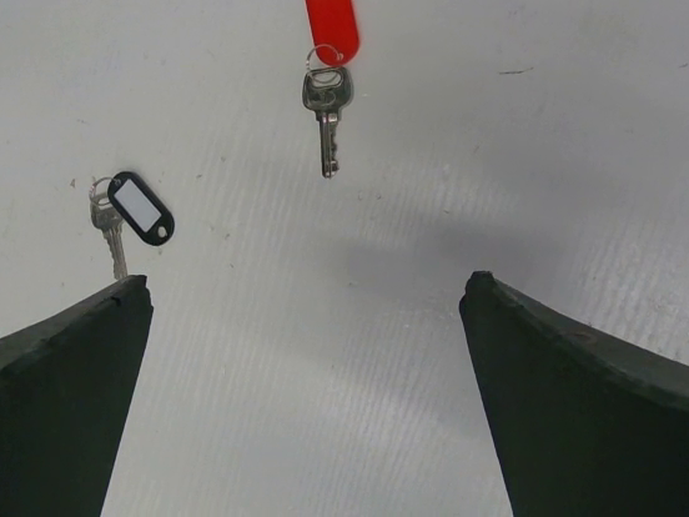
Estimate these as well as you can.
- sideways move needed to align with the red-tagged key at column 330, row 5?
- For the red-tagged key at column 330, row 5: 11 mm to the right.
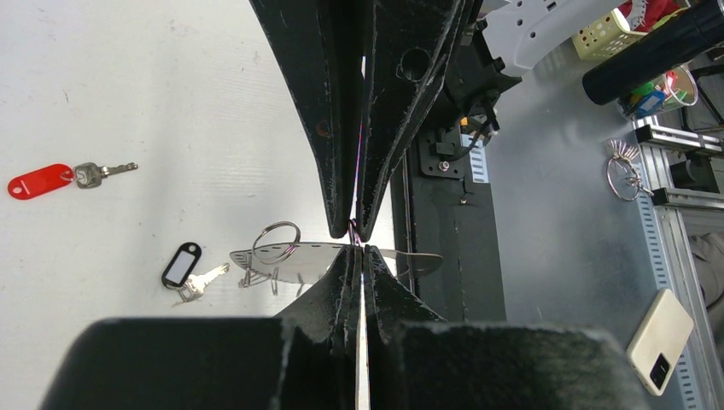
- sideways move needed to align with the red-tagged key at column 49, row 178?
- For the red-tagged key at column 49, row 178: 290 mm to the left.
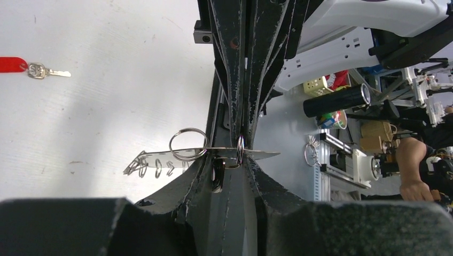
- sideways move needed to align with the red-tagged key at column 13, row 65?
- For the red-tagged key at column 13, row 65: 309 mm to the left.
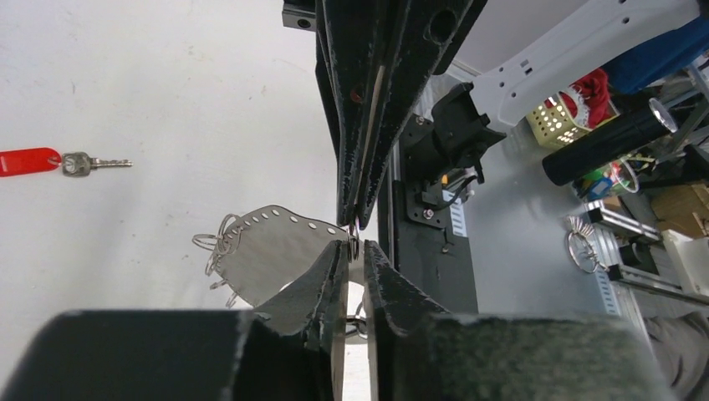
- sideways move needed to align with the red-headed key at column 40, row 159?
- For the red-headed key at column 40, row 159: 273 mm to the left.
